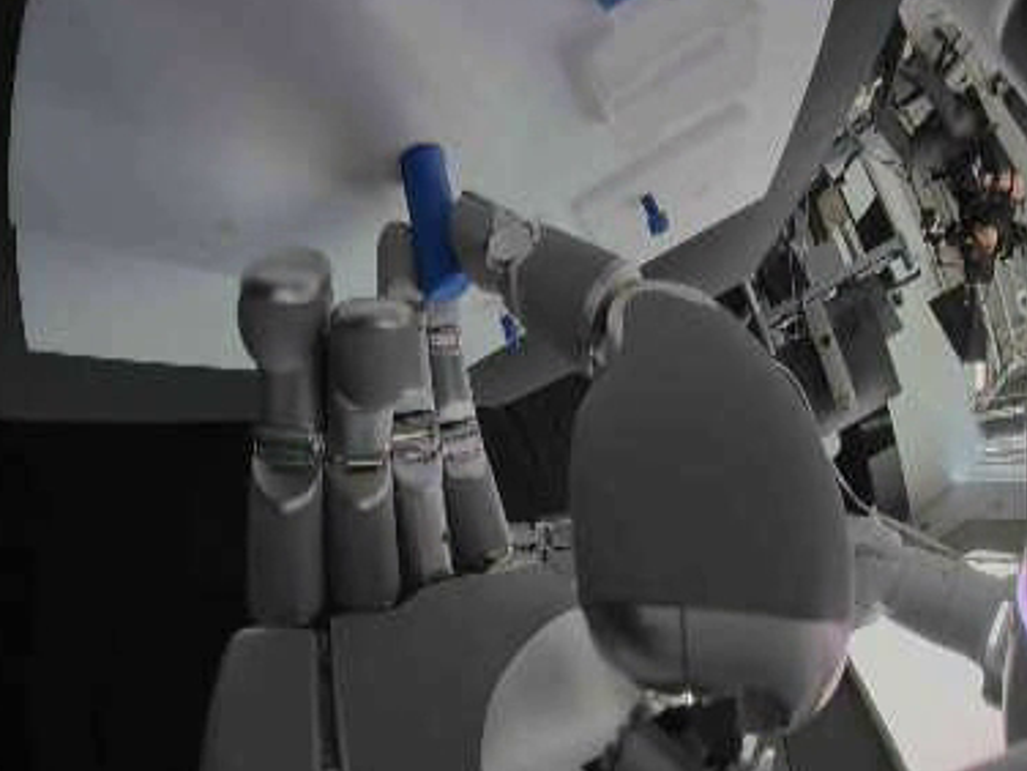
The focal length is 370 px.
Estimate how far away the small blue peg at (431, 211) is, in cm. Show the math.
True size ~ 4.7 cm
Opposite edges: (422, 143), (443, 300)
Size in the image = sqrt((443 - 422)**2 + (300 - 143)**2) = 158 px
Depth = focal length * true size / size in the image = 370 * 4.7 / 158 = 11.0 cm
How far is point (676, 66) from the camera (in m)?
0.132
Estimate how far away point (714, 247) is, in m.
0.387
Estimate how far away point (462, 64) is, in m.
0.105
